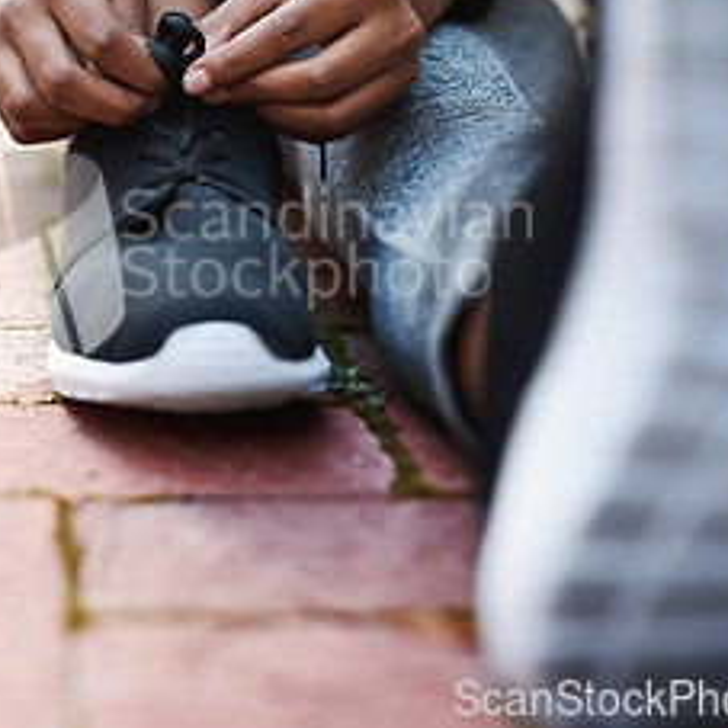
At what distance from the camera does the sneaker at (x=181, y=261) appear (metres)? Around 0.812 metres.
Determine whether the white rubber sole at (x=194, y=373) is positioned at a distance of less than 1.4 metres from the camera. Yes.
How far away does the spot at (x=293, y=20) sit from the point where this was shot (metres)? It's roughly 0.834 metres from the lens.
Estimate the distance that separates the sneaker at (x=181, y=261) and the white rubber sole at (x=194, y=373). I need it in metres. Straight line: 0.043 metres.
